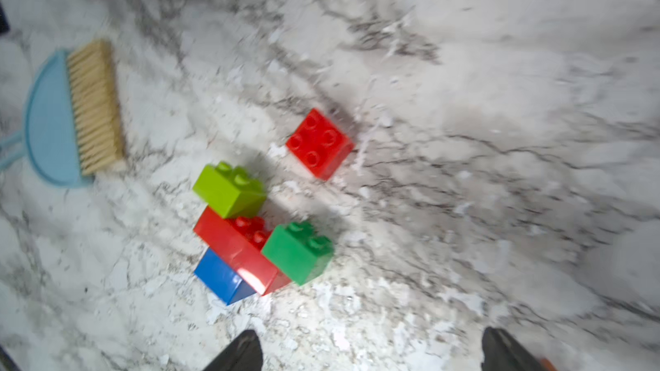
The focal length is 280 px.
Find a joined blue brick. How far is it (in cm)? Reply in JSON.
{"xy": [216, 275], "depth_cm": 17.2}
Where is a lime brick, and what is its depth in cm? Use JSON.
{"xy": [233, 193], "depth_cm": 17.3}
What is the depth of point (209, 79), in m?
0.221
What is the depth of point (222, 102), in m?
0.217
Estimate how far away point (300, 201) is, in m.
0.196
